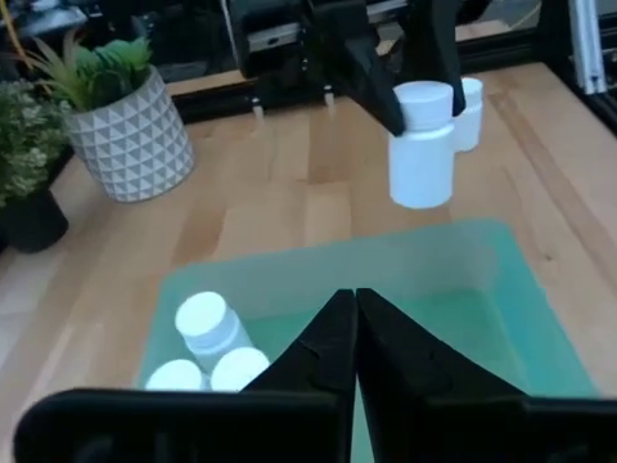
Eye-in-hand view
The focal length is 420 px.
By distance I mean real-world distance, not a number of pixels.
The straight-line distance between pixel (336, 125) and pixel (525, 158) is 244mm.
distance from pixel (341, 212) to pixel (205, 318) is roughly 206mm
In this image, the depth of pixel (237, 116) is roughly 659mm.
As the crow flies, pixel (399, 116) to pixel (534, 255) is 197mm.
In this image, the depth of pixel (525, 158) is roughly 451mm.
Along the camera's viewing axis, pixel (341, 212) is 441mm out.
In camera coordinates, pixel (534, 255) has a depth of 354mm.
